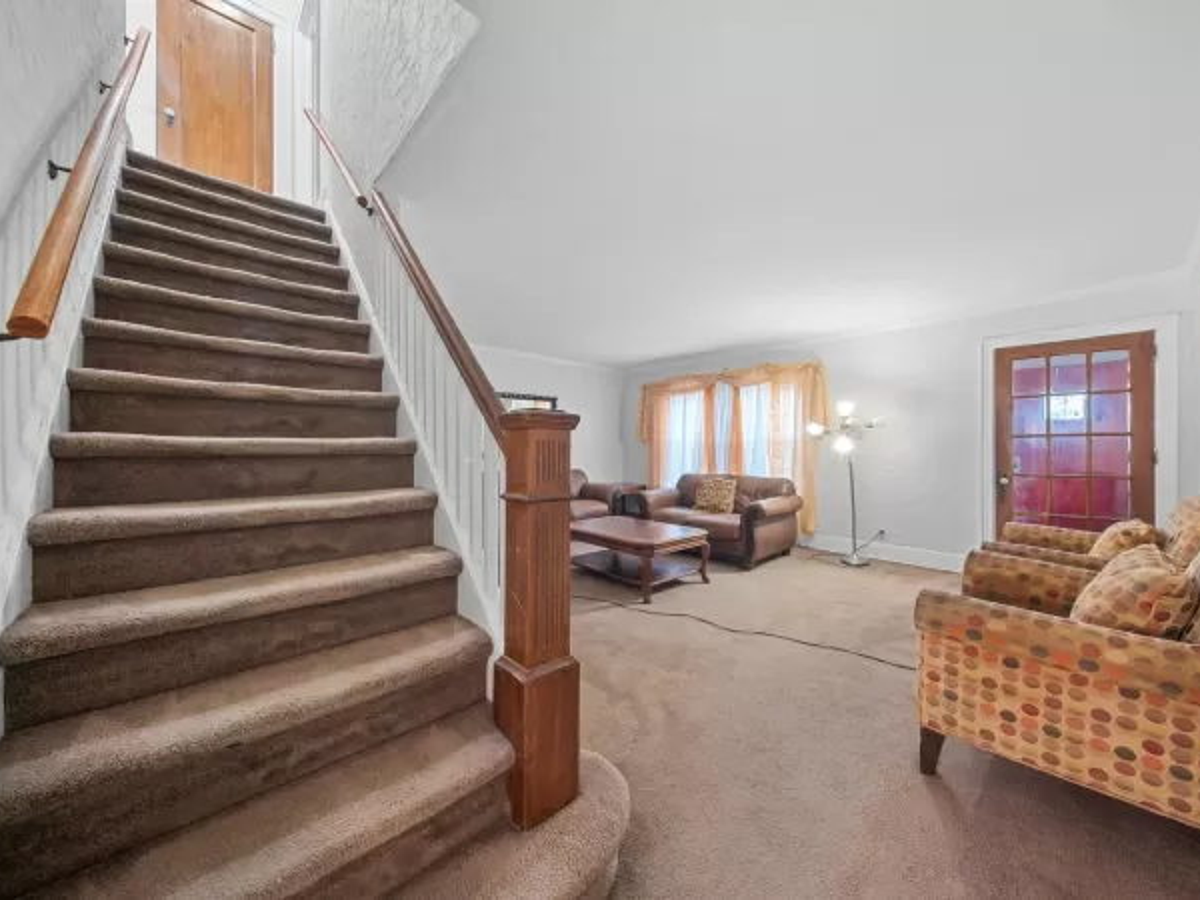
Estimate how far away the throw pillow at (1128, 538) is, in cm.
226.2
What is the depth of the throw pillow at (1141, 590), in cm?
133.3
